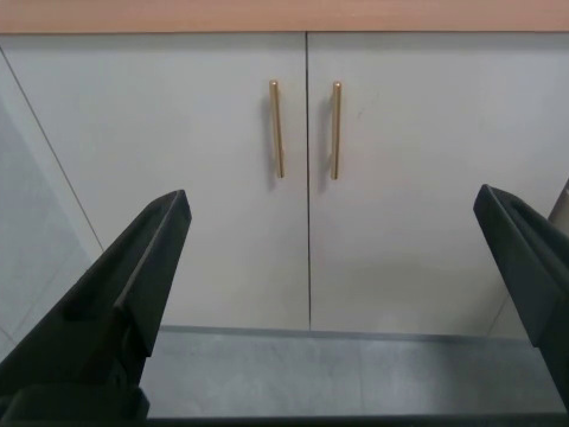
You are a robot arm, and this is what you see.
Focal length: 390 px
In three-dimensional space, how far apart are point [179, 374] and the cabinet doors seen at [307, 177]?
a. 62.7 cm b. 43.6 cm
a
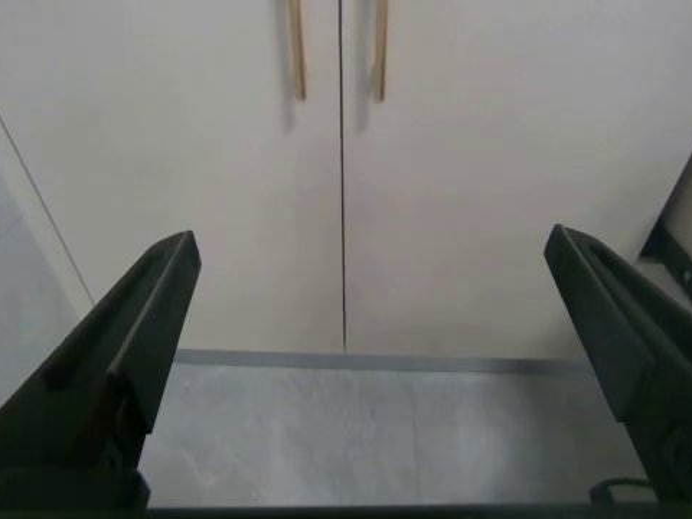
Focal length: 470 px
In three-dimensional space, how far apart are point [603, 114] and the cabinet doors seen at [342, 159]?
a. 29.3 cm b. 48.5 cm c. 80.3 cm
a
